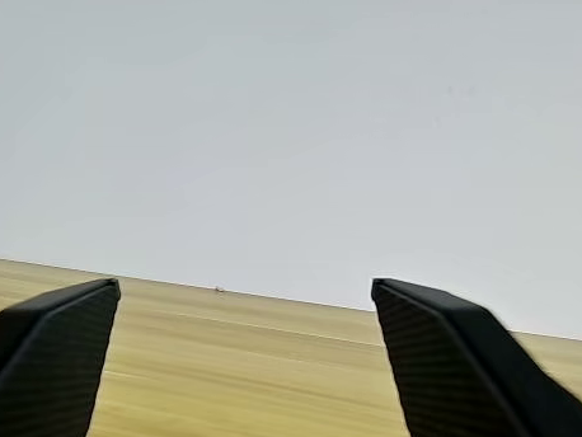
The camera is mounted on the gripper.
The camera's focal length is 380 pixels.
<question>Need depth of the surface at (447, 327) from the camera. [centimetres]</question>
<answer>7.1 centimetres</answer>
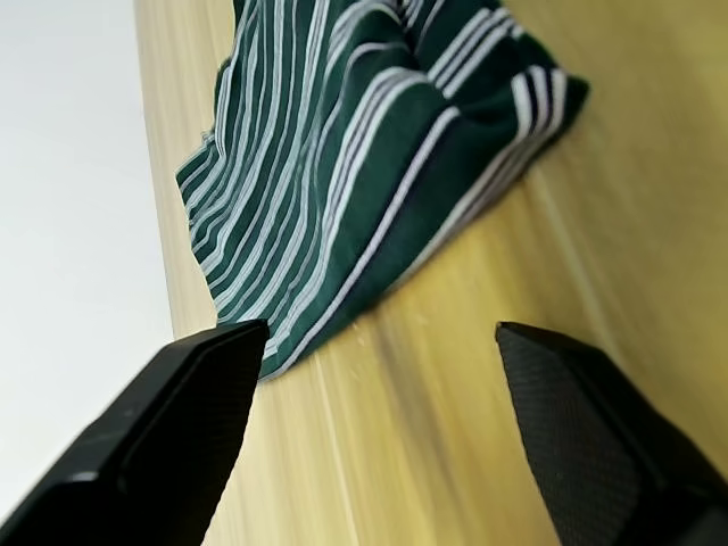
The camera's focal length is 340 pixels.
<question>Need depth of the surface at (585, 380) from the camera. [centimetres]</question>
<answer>6.1 centimetres</answer>
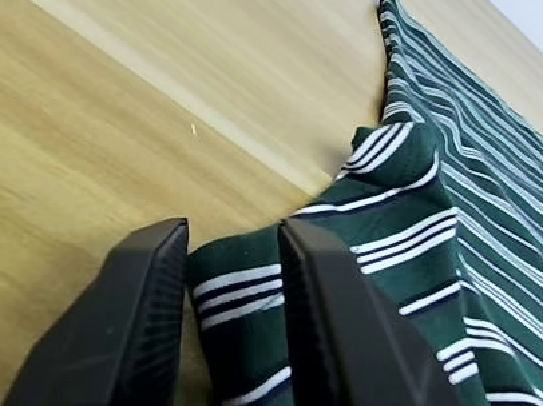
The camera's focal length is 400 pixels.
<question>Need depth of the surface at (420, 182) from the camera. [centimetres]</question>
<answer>16.2 centimetres</answer>
